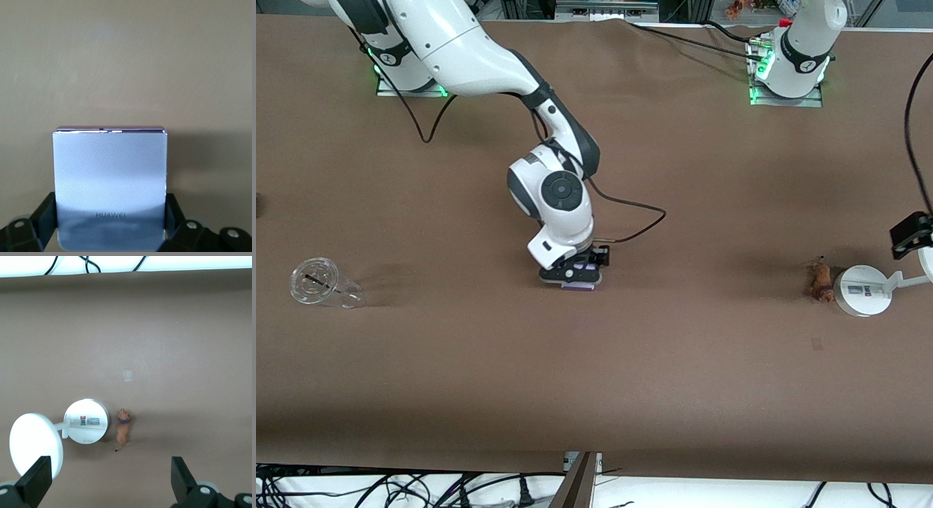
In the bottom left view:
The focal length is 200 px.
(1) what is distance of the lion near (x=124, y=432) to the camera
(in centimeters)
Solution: Somewhere near 51.2 centimeters.
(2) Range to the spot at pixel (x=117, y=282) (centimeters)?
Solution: The camera is 55.5 centimeters from the spot at pixel (x=117, y=282).
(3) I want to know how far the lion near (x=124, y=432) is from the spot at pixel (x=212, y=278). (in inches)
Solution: Close to 18.4 inches.
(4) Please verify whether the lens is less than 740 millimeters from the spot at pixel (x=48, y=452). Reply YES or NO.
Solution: YES
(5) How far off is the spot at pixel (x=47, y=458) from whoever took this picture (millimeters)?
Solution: I'd estimate 145 millimeters.
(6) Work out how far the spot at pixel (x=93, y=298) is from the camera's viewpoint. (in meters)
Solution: I'd estimate 0.559 meters.
